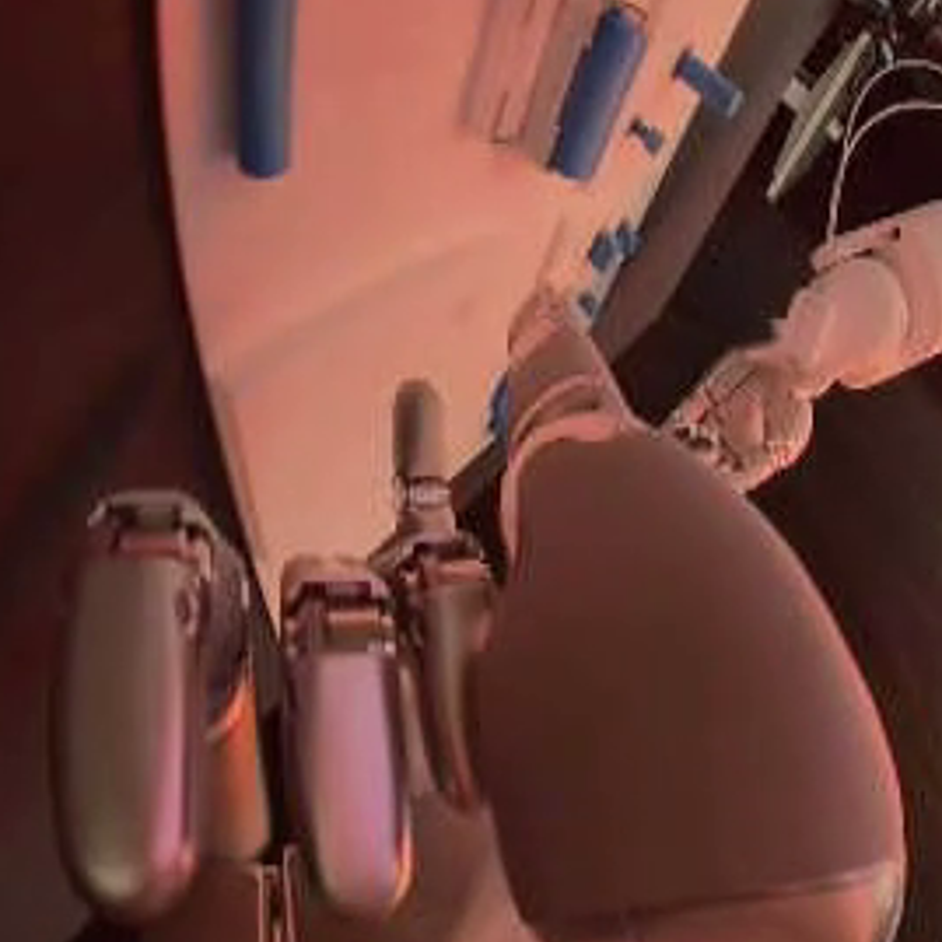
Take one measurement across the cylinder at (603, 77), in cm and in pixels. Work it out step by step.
Physical size ≈ 6.5 cm
Opposite edges: (565, 173), (631, 7)
Apparent size = √((631 − 565)² + (173 − 7)²) = 179 px
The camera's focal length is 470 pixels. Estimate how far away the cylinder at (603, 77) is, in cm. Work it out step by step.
Distance from the camera = focal length × physical size / apparent size = 470 × 6.5 / 179 = 17.1 cm
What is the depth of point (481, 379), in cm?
33.7
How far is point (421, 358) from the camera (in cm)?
24.6
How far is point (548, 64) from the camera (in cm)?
15.2
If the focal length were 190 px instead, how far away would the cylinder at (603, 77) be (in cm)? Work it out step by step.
Distance from the camera = focal length × physical size / apparent size = 190 × 6.5 / 179 = 6.9 cm
